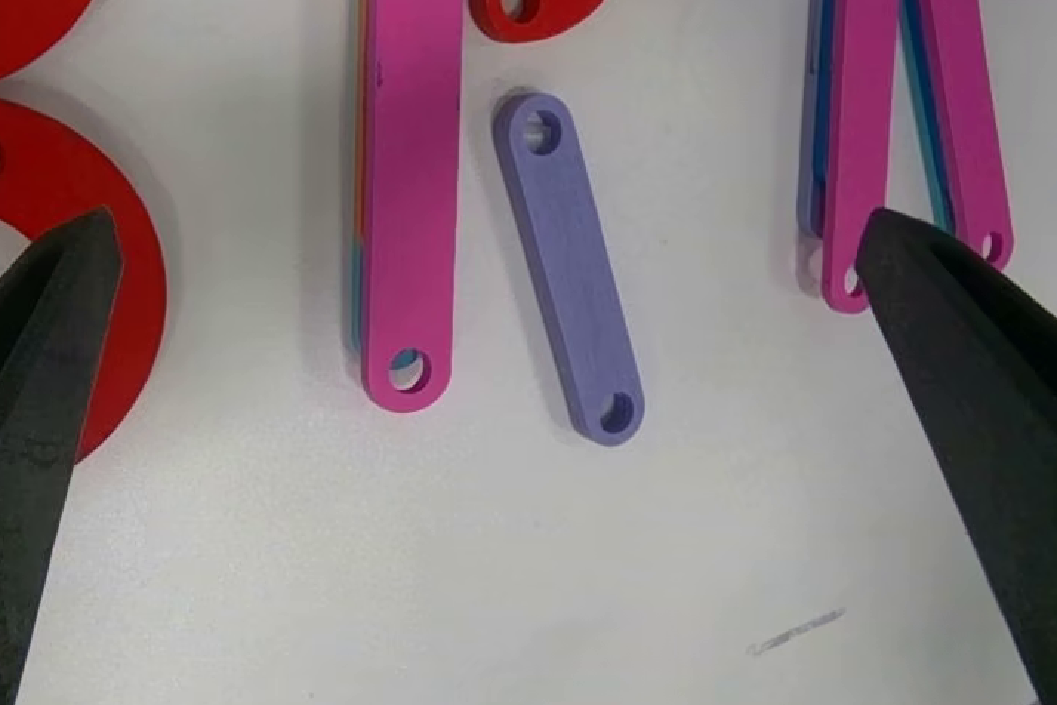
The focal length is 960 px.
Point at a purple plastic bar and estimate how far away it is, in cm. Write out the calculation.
Pixel: (539, 144)
Edge pixels: (525, 95), (613, 444)
Apparent size = sqrt((613 - 525)^2 + (444 - 95)^2) = 360 px
True size ≈ 8.6 cm
Distance = focal length * true size / apparent size = 960 * 8.6 / 360 = 22.9 cm
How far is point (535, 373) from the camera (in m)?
0.229
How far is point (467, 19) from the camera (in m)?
0.208
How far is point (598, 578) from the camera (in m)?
0.245
